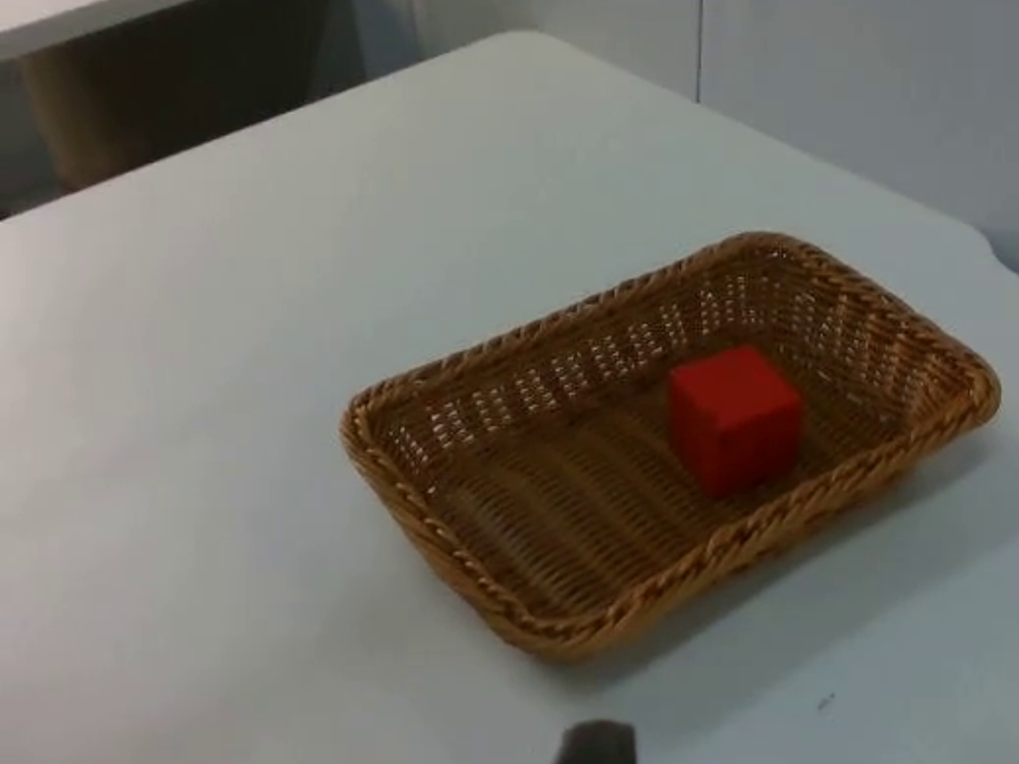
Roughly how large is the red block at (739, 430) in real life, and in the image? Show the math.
Actual span ~ 6.7 cm
Edges: (712, 356), (758, 481)
Apparent span = sqrt((758 - 712)**2 + (481 - 356)**2) = 133 px
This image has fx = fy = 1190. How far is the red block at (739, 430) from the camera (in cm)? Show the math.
Depth = focal length * actual span / apparent span = 1190 * 6.7 / 133 = 59.9 cm
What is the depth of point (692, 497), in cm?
60.4
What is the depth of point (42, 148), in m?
1.273
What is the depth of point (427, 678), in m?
0.539
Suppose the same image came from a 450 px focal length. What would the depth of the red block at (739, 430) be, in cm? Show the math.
Depth = focal length * actual span / apparent span = 450 * 6.7 / 133 = 22.7 cm
